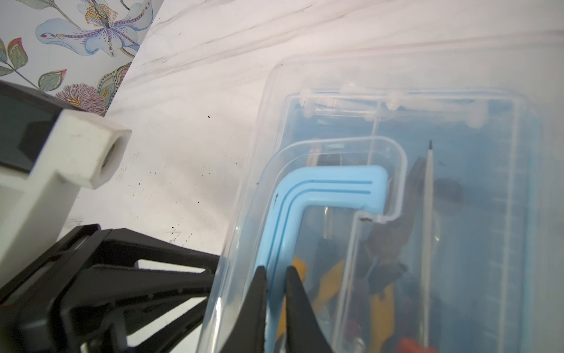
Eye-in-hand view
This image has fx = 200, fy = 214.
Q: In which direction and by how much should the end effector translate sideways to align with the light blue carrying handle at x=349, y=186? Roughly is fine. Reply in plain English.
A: The arm's lateral step to align the jaws with the light blue carrying handle at x=349, y=186 is 0.04 m to the right.
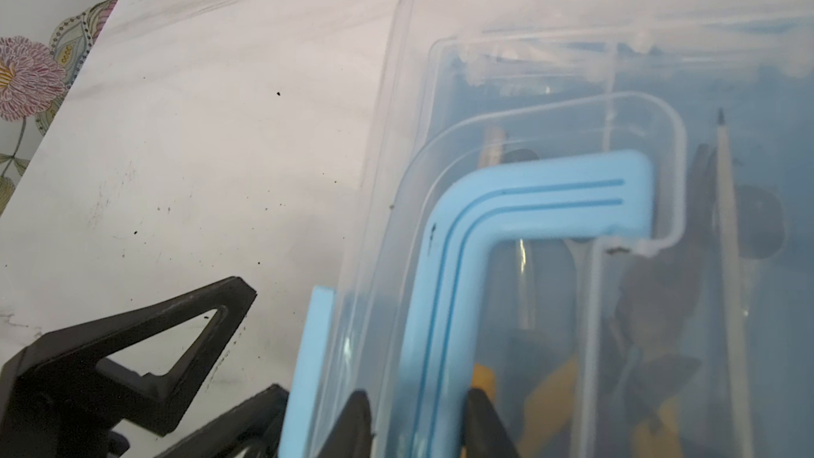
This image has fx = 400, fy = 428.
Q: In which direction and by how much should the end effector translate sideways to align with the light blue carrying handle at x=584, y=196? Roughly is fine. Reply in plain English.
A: The arm's lateral step to align the jaws with the light blue carrying handle at x=584, y=196 is 0.04 m to the right.
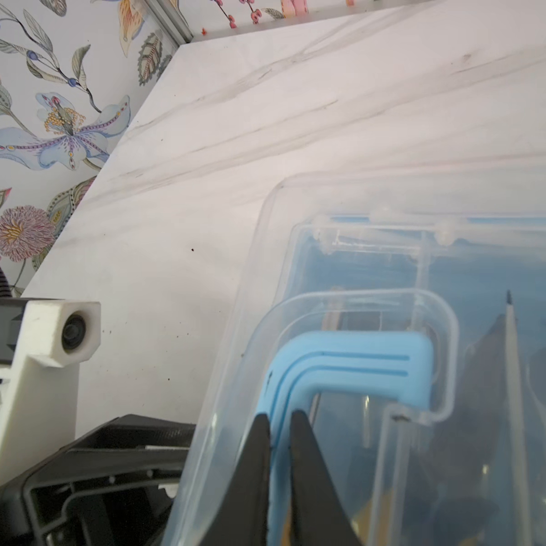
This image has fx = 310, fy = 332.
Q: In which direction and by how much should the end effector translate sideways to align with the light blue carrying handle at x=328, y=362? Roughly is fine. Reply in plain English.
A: The arm's lateral step to align the jaws with the light blue carrying handle at x=328, y=362 is 0.02 m to the right.
